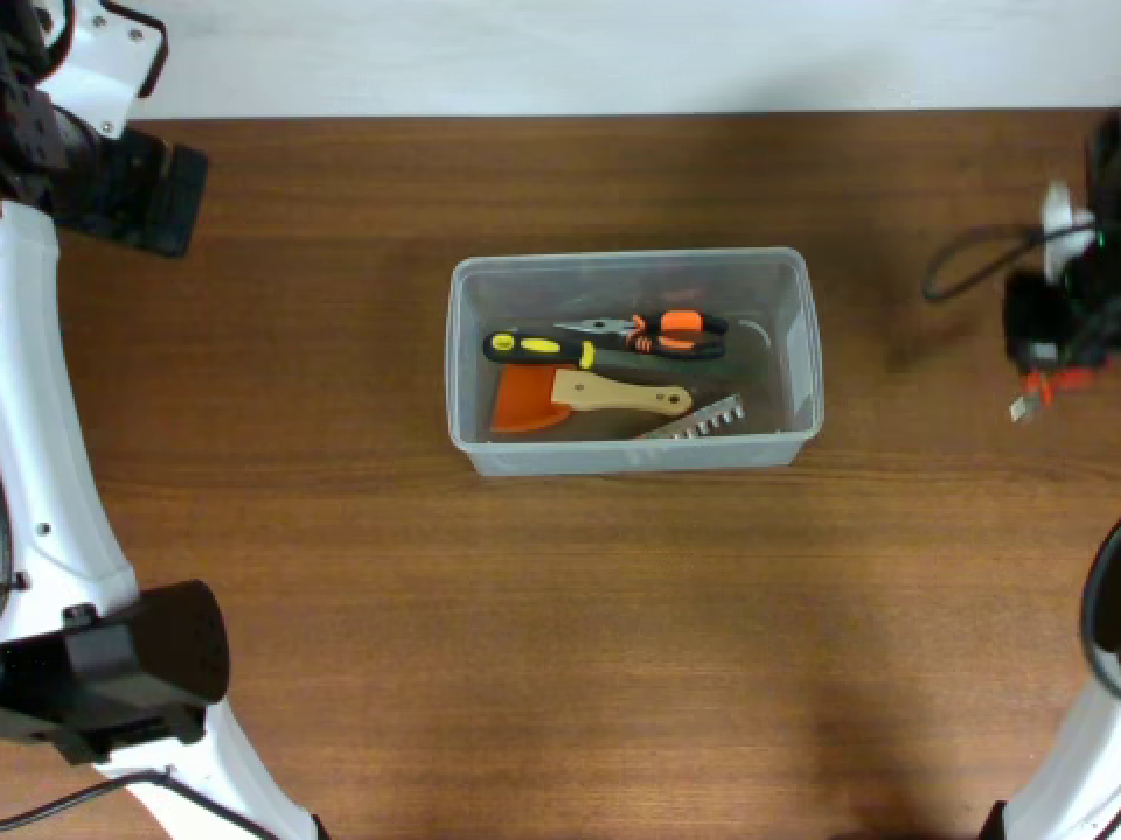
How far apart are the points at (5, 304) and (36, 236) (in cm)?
3.7
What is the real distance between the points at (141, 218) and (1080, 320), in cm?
60.8
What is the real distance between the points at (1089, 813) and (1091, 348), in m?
0.32
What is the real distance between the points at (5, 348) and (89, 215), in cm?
20.3
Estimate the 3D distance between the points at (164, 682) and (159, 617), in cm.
2.9
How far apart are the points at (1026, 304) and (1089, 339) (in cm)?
4.9
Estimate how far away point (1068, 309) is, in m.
0.74
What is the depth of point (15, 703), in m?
0.49
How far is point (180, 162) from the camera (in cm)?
63.9
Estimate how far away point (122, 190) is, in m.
0.61
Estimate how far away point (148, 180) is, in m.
0.61
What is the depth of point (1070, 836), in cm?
63.6
